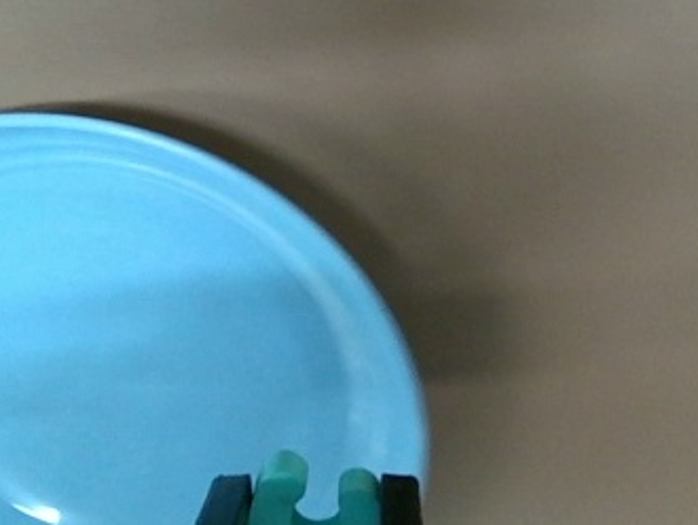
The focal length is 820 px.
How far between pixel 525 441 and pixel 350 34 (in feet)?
0.459

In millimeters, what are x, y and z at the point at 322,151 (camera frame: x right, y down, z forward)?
(-7, -31, 226)

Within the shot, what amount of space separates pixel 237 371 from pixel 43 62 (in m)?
0.104

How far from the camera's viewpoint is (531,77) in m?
0.215

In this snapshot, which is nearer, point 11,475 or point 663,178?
point 663,178

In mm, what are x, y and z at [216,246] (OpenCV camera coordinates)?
(-37, -5, 233)

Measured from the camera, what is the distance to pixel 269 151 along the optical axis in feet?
0.743

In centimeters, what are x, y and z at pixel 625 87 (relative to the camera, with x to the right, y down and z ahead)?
(7.4, -4.7, 21.5)

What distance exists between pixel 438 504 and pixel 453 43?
15.2 cm

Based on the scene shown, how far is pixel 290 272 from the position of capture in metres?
0.232

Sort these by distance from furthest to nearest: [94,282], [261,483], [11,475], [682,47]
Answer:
[11,475]
[94,282]
[682,47]
[261,483]

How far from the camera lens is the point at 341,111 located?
0.724 ft

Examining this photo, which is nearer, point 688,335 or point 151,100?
point 151,100

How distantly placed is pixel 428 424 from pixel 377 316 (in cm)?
5.9

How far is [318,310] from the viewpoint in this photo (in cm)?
23.6

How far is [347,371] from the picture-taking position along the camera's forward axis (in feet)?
0.796

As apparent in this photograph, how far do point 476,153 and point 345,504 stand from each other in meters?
0.107

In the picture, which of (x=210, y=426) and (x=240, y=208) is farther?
(x=210, y=426)

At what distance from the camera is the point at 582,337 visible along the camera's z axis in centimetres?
24.8

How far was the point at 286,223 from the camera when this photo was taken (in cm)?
21.6

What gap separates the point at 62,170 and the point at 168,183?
2.9cm

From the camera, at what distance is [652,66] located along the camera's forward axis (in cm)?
21.2

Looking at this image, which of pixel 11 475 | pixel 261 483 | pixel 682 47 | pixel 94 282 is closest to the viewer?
pixel 261 483
